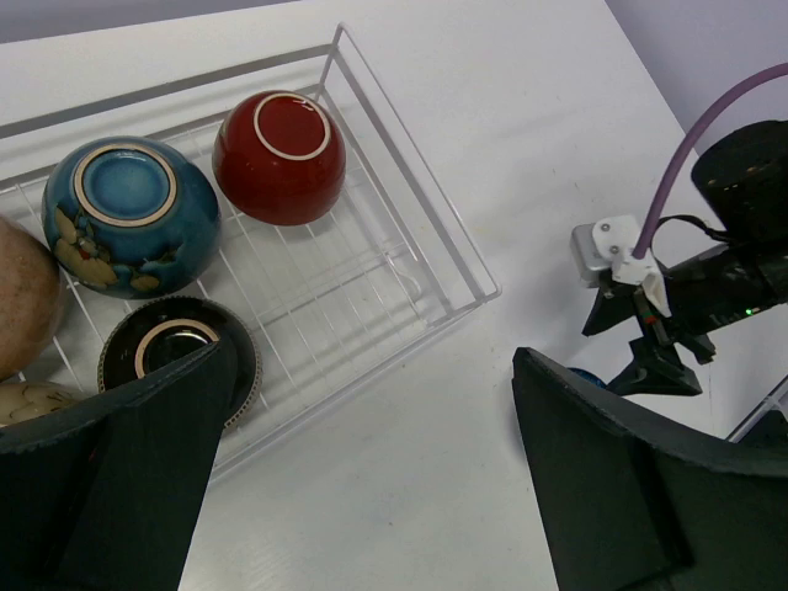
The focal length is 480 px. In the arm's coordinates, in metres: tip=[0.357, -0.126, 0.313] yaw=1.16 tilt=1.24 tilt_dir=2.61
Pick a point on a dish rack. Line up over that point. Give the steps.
Dish rack: pixel (357, 277)
Spot straight below the gripper: (266, 424)
Offset right in the picture ≈ 0.074 m
Offset up in the picture ≈ 0.146 m
Picture right, in the arm's axes = (cos(yaw), sin(yaw)) = (cos(1.16), sin(1.16)) = (0.399, 0.917)
Picture up, in the arm's axes = (-sin(yaw), cos(yaw)) = (-0.917, 0.399)
Move = offset right × picture right + offset up × picture up = 0.074 × (0.399, 0.917) + 0.146 × (-0.917, 0.399) = (-0.104, 0.126) m
Goal = tip + move = (0.357, -0.126) + (-0.104, 0.126) = (0.253, 0.000) m
Distance to move = √((-0.104)² + 0.126²) = 0.163 m
Lined up before moving (within 0.02 m)? 0.163 ≥ 0.02, so no
